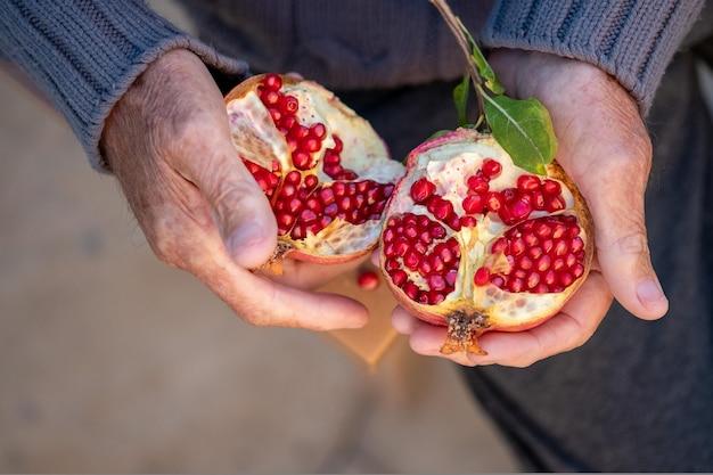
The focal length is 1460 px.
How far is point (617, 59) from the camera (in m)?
0.62
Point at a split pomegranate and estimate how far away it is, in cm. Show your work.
Location: (483, 238)
Edge pixels: (394, 193), (576, 288)
Size in pixels = sqrt((576 - 394)^2 + (288 - 193)^2) = 205 px
True size: about 8.5 cm
Depth = focal length * true size / size in pixels = 1460 * 8.5 / 205 = 60.5 cm
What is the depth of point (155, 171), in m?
0.60
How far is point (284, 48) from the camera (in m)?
0.71
